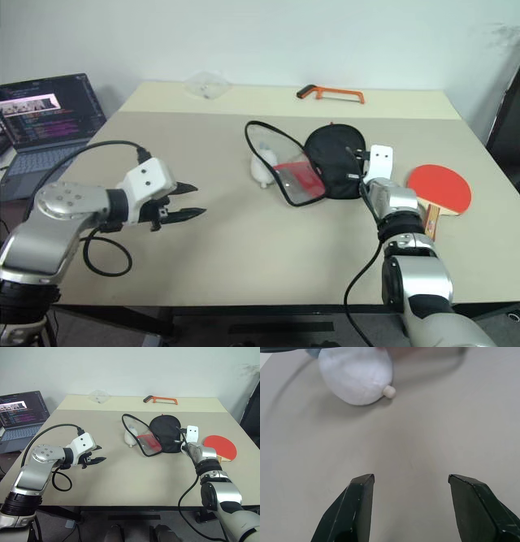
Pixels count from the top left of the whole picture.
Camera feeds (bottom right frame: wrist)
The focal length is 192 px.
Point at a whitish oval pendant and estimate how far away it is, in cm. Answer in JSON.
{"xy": [357, 371], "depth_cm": 19.8}
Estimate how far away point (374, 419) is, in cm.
22.1
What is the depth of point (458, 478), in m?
0.092
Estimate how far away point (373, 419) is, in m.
0.221
